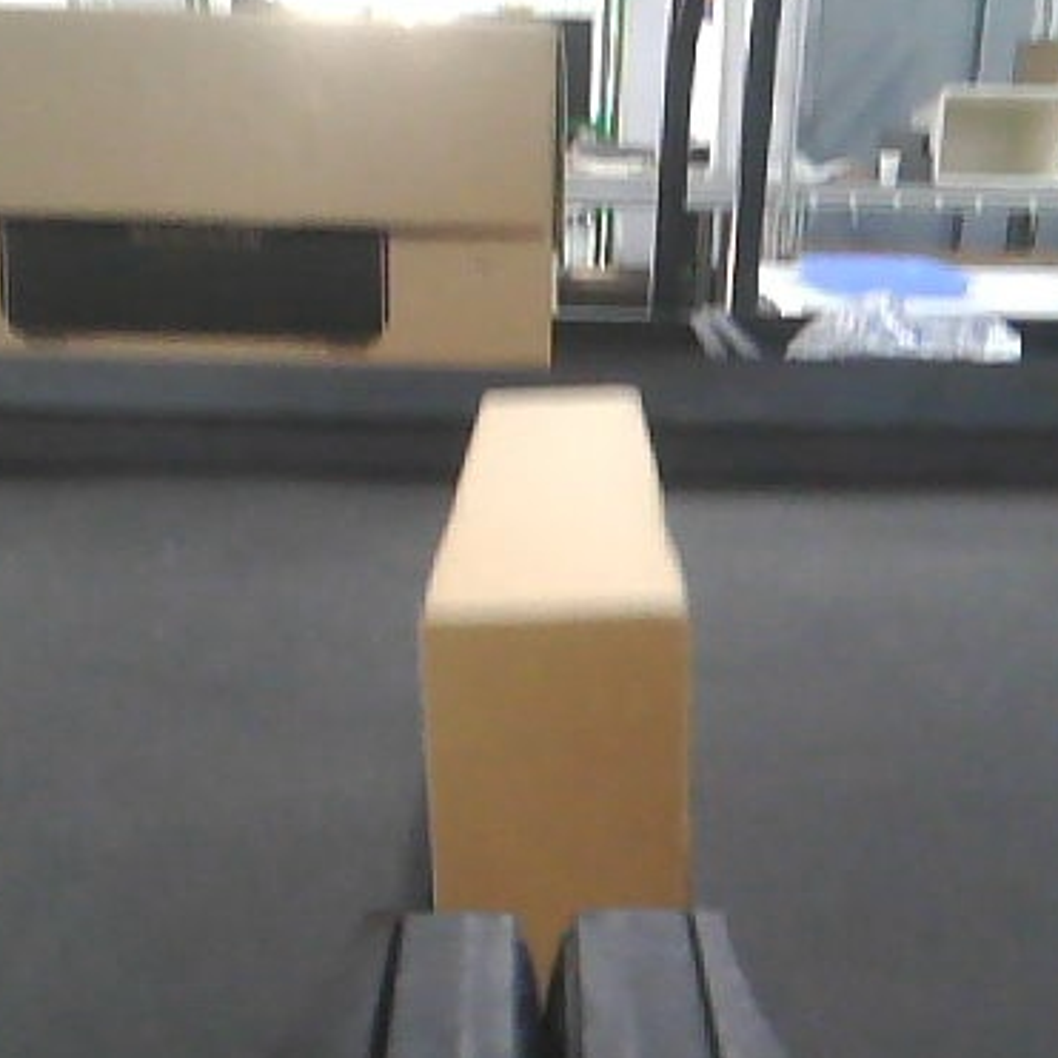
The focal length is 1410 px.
Can I get the width of the black panel at (181,238)?
75 millimeters
Roughly how long would you say the black panel at (181,238) is?
251 millimeters
Where along the depth axis is the black panel at (181,238), counting from the camera?
921 millimeters
